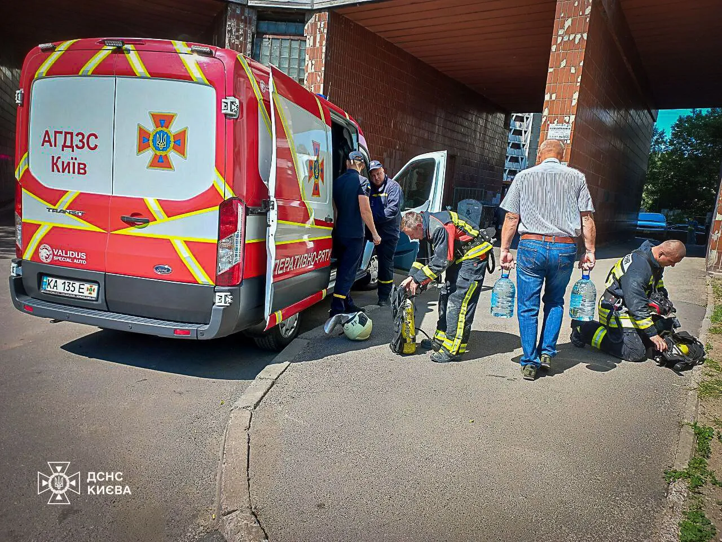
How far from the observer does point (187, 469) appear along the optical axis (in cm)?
301

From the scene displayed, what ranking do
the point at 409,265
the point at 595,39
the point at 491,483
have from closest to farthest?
the point at 491,483
the point at 409,265
the point at 595,39

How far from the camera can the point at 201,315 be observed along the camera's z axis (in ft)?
13.0

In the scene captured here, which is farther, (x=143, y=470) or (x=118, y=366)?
(x=118, y=366)

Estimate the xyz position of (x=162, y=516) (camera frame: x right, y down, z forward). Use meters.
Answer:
(-0.96, 1.19, 2.60)

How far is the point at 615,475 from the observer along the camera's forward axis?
2.98 meters

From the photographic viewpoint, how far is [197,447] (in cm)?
324

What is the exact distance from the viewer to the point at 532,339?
4.35 m

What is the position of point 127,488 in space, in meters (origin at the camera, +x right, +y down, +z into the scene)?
(-1.22, 1.13, 2.80)

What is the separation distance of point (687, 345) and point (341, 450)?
11.6 feet

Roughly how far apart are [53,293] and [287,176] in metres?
2.05

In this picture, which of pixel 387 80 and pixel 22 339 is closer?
pixel 22 339

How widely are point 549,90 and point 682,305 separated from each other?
169 inches

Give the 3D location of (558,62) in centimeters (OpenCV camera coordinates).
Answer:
(345, -363, 938)

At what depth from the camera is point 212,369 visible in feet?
14.8

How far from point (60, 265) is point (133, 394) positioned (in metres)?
1.21

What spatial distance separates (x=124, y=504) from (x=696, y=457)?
10.4 feet

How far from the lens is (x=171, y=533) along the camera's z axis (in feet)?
8.18

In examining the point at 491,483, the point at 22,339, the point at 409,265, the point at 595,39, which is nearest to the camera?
the point at 491,483

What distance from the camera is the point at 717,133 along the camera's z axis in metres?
32.2

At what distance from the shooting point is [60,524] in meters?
2.49

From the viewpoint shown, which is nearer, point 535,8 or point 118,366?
point 118,366

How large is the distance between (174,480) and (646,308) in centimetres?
404
